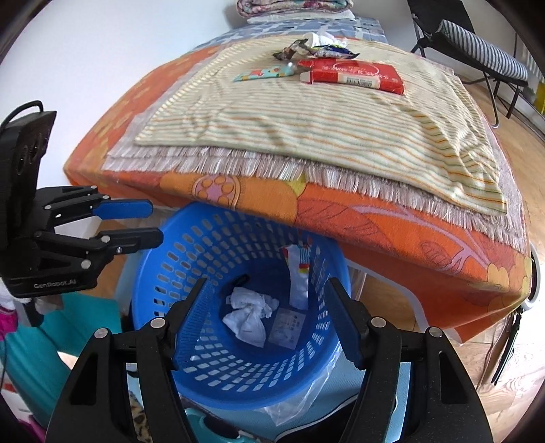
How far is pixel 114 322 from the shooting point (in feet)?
1.011

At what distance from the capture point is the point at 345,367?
32.1 cm

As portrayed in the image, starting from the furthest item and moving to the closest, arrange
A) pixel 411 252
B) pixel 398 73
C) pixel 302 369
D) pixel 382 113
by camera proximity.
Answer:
pixel 398 73, pixel 382 113, pixel 302 369, pixel 411 252

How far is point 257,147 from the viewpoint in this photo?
7.83 inches

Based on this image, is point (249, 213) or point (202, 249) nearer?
point (249, 213)

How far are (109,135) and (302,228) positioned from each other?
0.529 m

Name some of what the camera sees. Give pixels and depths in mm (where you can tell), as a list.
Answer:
- blue plastic basket (191,252): 307 mm
- clear plastic bag (306,399)
- striped cushion (481,50)
- white wipe packet (286,323): 385 mm
- long white wrapper (300,276): 327 mm

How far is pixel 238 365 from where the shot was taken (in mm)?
284

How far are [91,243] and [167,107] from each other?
298mm

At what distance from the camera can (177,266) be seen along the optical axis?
0.953ft

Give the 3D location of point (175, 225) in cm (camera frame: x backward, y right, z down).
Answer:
(-26.1, -12.4, -0.2)

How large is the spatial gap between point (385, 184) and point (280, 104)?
0.155m

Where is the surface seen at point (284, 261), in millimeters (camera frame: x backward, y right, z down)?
(-397, 31, 67)

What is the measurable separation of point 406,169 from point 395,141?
0.035 metres

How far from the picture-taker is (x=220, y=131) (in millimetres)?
224

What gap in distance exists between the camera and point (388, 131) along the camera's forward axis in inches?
6.91

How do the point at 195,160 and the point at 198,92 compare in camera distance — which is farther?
the point at 198,92

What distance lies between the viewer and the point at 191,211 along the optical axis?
0.263 m
